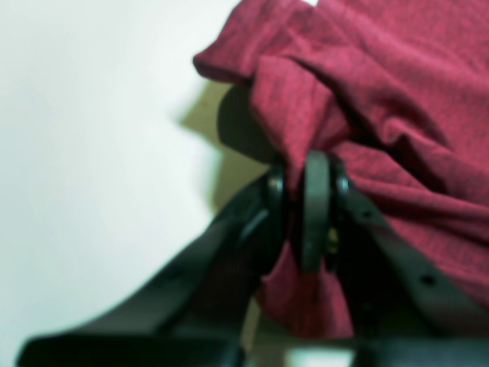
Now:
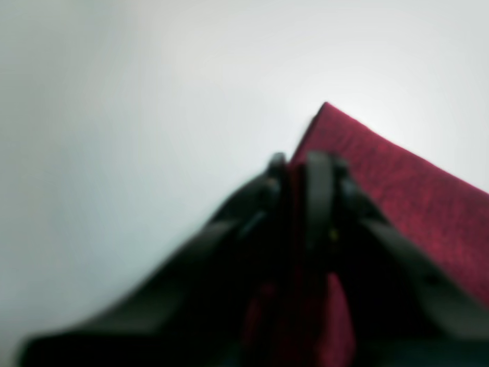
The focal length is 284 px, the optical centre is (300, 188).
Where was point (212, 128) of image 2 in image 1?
[214, 12]
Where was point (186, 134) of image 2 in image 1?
[193, 16]
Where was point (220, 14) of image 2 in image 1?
out of view
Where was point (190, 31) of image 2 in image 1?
out of view
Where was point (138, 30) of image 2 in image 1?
out of view
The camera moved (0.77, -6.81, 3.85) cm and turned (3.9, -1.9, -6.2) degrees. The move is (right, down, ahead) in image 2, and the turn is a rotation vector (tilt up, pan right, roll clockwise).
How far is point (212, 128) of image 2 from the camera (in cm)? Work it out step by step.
Same point in image 1: (214, 12)
Lens distortion: small
Without the rotation = (214, 12) rotated by (-3.9, 1.9, 6.2) degrees = (245, 32)
Disparity in y = 32 − 128 = -96 px
Pixels from centre = 32 − 188 = -156 px
Depth = (focal length × move down − pixels from centre × move ahead) / disparity = (284 × (-6.81) − (-156) × 3.85) / (-96) = (-1934.04 − (-600.6)) / (-96) = -1333.44 / (-96) = 13.9 cm
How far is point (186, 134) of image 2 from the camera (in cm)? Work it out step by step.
Same point in image 1: (193, 16)
Lens distortion: small
Without the rotation = (193, 16) rotated by (-3.9, 1.9, 6.2) degrees = (225, 34)
Disparity in y = 34 − 134 = -100 px
Pixels from centre = 34 − 188 = -154 px
Depth = (focal length × move down − pixels from centre × move ahead) / disparity = (284 × (-6.81) − (-154) × 3.85) / (-100) = (-1934.04 − (-592.9)) / (-100) = -1341.14 / (-100) = 13.4 cm
